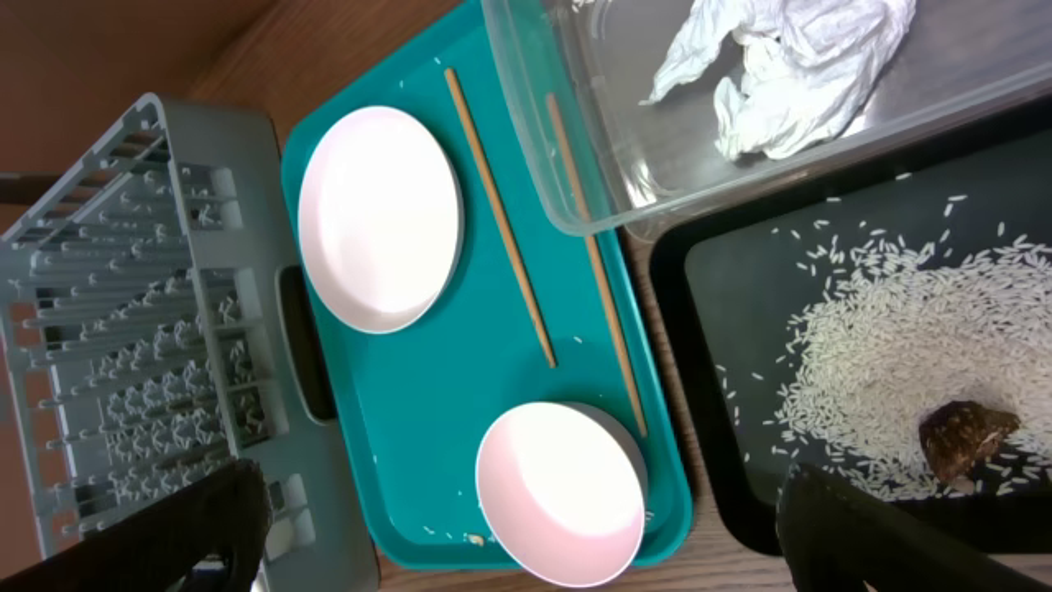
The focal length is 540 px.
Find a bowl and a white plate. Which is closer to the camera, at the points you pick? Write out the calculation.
Bowl: at (561, 471), depth ≈ 37.7 cm
White plate: at (382, 212), depth ≈ 45.6 cm
Comparison: 37.7 < 45.6
Closer: bowl
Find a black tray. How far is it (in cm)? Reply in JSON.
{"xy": [732, 286], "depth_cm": 32.0}
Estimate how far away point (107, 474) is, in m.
0.721
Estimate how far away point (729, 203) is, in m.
0.314
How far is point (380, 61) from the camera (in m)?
0.435
